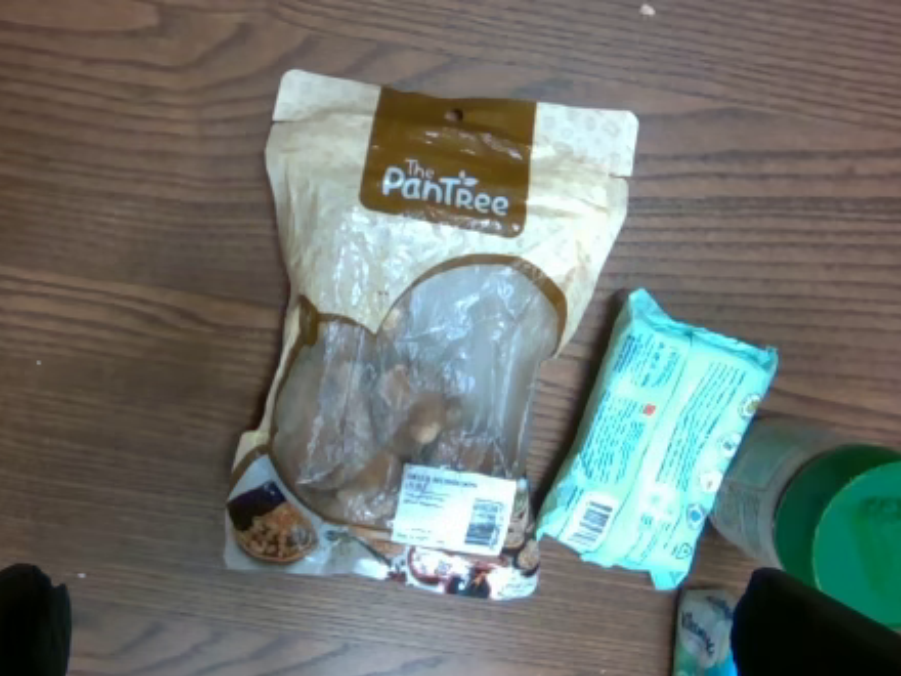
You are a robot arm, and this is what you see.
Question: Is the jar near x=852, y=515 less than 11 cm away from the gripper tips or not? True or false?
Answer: false

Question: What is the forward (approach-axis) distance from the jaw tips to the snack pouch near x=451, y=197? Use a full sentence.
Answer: The axial distance from the jaws to the snack pouch near x=451, y=197 is 0.210 m.

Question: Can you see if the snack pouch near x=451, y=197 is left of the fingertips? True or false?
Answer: false

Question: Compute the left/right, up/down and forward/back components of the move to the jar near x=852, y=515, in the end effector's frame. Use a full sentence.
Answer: Move 0.175 m to the right, 0.082 m down and 0.124 m forward.

